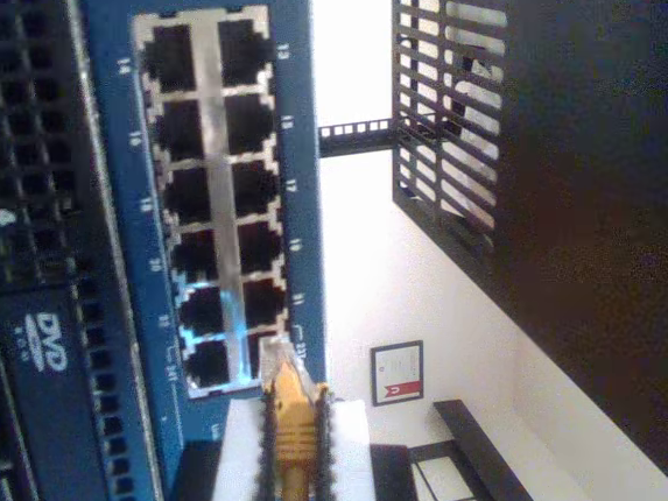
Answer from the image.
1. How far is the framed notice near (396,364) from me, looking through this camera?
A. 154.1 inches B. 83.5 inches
A
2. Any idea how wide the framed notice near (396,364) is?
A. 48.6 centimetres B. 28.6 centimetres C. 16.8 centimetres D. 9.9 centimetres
B
